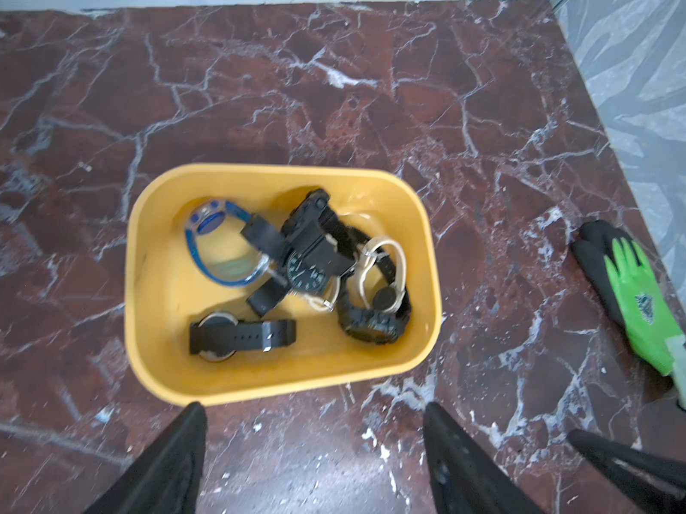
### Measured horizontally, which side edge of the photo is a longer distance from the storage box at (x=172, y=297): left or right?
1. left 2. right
2

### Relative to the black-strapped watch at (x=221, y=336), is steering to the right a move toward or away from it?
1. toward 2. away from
2

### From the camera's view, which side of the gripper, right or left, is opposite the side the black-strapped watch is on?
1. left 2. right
2

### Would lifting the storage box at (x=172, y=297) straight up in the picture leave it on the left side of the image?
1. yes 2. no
1

